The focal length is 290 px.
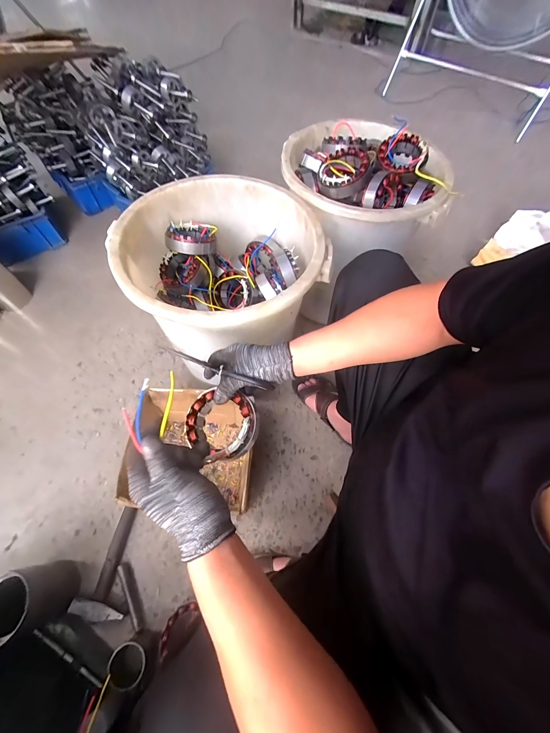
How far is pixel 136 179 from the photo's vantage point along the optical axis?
109.7 cm

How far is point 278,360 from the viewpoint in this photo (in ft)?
1.418

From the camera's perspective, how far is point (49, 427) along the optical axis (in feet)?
2.847

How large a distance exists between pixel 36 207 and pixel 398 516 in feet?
4.912

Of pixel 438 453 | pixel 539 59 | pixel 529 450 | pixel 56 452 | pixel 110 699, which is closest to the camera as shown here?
pixel 529 450

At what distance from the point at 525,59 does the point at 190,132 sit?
6.755 ft

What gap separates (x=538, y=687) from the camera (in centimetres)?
15.8

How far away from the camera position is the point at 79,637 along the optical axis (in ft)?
2.100

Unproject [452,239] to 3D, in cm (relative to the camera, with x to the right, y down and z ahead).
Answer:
(82.7, -59.1, 133.1)

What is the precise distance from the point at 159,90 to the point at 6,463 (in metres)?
1.318

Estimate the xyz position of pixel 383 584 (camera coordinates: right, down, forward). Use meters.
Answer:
(0.118, 0.239, 0.313)

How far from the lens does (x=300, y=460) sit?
83.4 centimetres

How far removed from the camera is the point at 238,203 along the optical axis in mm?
689

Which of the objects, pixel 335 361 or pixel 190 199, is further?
pixel 190 199

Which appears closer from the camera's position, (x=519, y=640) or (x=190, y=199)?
(x=519, y=640)

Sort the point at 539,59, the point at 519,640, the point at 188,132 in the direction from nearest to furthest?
the point at 519,640 → the point at 188,132 → the point at 539,59

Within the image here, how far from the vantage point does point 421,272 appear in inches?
49.30

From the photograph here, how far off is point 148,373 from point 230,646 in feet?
2.669

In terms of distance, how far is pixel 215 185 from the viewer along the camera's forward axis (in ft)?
2.168

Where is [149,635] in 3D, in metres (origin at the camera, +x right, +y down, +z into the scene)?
(-0.286, 0.612, 0.650)

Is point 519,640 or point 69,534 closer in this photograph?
point 519,640

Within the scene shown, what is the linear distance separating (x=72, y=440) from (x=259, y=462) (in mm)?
558

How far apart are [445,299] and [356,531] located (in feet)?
1.237
